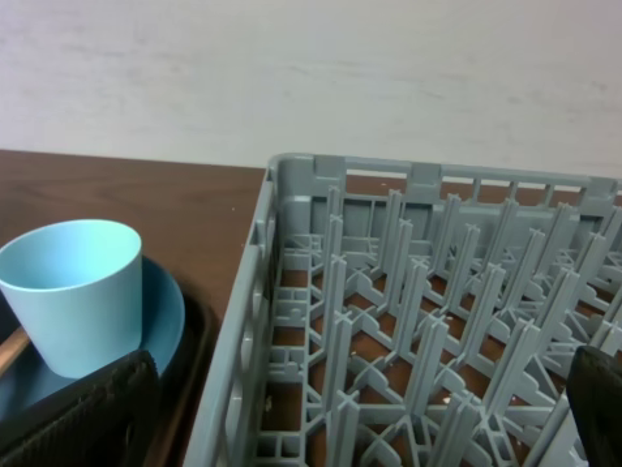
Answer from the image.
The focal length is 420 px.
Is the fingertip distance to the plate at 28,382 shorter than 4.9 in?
no

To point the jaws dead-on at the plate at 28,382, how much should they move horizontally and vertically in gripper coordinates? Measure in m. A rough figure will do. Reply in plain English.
To line the gripper up with the plate at 28,382 in its own frame, it should move 0.21 m to the left and 0.13 m down.

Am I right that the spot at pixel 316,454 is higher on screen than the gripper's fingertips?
No.

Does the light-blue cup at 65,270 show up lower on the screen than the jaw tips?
No.

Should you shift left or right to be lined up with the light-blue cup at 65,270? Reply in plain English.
In this image, the light-blue cup at 65,270 sits on the gripper's left.

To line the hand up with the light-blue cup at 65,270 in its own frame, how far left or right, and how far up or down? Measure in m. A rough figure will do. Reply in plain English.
To line the gripper up with the light-blue cup at 65,270 in its own frame, it should move 0.19 m to the left and 0.07 m down.

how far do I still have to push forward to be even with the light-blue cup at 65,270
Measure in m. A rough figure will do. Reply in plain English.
Ignoring sideways offset, the light-blue cup at 65,270 is ahead of the fingertips along the gripper's axis by 0.17 m.

